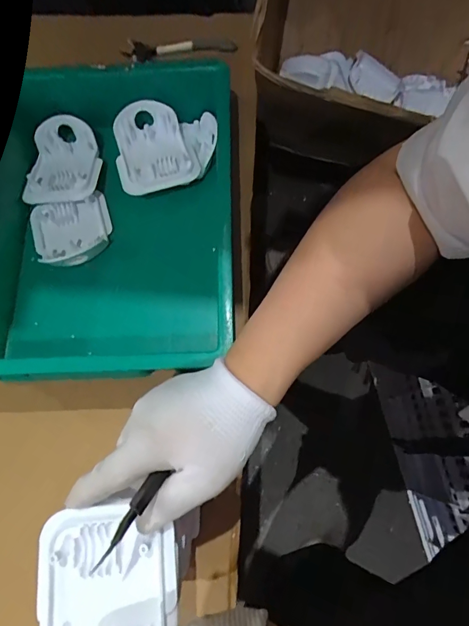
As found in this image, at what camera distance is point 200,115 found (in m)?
0.46

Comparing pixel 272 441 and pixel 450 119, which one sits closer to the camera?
pixel 450 119

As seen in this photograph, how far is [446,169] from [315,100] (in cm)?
24.1

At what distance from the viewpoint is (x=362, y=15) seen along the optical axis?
66.5 cm

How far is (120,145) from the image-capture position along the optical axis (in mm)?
454

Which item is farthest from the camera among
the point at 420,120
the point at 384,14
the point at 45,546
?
the point at 384,14

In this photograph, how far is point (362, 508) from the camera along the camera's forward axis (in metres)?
0.73

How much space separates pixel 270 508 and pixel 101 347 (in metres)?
0.48

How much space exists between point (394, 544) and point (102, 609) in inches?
24.04

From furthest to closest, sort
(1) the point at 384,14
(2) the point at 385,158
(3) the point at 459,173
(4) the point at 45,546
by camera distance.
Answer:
(1) the point at 384,14 → (2) the point at 385,158 → (4) the point at 45,546 → (3) the point at 459,173

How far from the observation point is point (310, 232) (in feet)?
0.97

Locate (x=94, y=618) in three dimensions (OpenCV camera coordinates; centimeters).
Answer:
(-9.1, 19.8, 26.2)

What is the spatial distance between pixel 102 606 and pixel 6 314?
11.66 inches

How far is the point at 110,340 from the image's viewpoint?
0.42 m

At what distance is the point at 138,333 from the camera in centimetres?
42.4

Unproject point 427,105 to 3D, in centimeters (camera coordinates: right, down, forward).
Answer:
(30.4, -32.7, 63.7)

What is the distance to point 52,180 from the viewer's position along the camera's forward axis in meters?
0.45

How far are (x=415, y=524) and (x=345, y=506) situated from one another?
12.6 centimetres

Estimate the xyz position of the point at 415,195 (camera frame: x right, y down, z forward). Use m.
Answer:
(0.129, -0.084, 0.287)

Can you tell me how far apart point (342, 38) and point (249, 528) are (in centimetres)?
92.0

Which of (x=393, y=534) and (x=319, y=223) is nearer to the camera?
(x=319, y=223)

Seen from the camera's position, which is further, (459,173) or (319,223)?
(319,223)

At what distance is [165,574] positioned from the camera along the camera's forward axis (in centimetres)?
26.7
